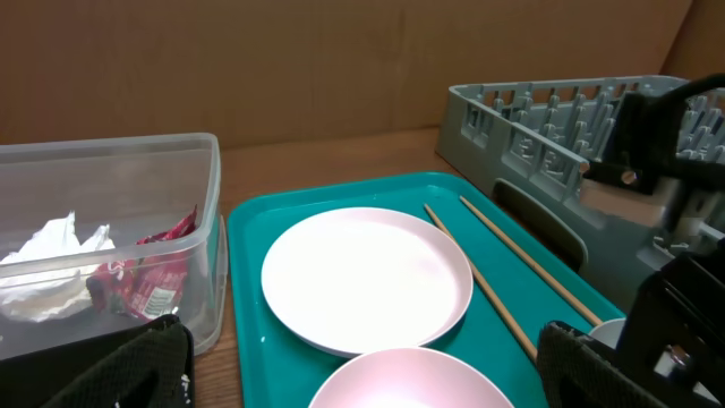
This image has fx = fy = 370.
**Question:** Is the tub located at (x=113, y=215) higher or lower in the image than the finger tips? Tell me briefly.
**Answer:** The tub located at (x=113, y=215) is higher in the image.

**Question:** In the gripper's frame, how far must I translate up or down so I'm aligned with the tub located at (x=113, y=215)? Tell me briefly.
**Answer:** The gripper should go 10.3 cm down.

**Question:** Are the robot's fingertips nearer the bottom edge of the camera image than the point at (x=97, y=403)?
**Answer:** No.

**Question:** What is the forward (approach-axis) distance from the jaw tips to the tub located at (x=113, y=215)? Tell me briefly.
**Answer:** Still 26.1 cm.

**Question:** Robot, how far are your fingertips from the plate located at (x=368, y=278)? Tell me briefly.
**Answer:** 25.1 cm in a straight line.

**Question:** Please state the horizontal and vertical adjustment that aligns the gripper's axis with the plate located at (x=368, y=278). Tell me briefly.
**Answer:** Shift 0.5 cm to the right and 14.1 cm down.

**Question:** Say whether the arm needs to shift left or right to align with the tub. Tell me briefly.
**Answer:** Left, I think.

